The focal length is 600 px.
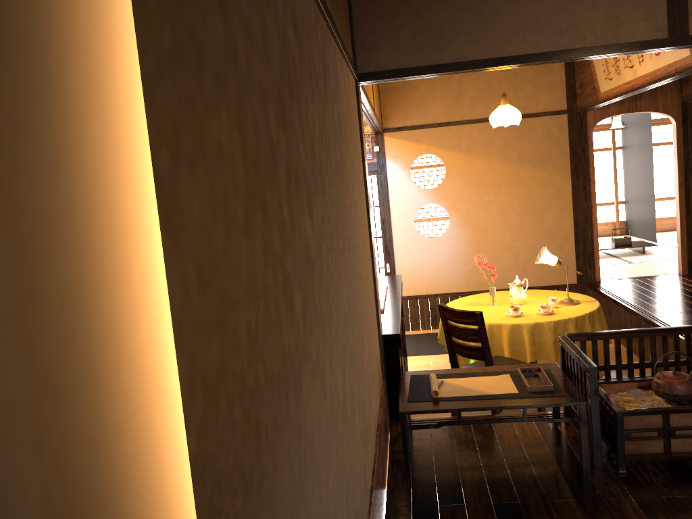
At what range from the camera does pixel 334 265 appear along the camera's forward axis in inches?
68.8

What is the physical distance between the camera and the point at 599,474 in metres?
2.79

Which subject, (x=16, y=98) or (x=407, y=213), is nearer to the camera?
(x=16, y=98)

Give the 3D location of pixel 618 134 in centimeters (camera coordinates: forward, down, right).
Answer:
(1500, -271, 683)

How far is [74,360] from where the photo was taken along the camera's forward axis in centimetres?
50

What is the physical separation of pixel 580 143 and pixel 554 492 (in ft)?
17.0

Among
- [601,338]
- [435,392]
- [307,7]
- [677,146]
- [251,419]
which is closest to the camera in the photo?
[251,419]

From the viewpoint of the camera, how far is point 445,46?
10.7 feet

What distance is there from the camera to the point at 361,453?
202 centimetres

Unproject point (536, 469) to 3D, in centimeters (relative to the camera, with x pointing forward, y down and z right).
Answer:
(289, 109, 92)

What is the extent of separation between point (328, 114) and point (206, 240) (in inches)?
51.9

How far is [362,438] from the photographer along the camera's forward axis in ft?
6.89

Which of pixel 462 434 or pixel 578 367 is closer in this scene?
pixel 578 367

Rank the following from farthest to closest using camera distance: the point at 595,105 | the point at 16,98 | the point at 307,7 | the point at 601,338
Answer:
1. the point at 595,105
2. the point at 601,338
3. the point at 307,7
4. the point at 16,98

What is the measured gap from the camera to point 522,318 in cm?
475

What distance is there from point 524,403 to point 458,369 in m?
0.61

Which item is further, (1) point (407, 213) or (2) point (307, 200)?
(1) point (407, 213)

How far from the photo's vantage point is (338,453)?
1513 millimetres

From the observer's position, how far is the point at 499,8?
3.23 meters

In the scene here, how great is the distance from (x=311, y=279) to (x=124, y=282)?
0.74 metres

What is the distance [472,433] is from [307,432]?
2445 mm

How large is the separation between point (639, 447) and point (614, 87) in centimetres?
389

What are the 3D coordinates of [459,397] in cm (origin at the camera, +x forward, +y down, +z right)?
(298, 77, 56)
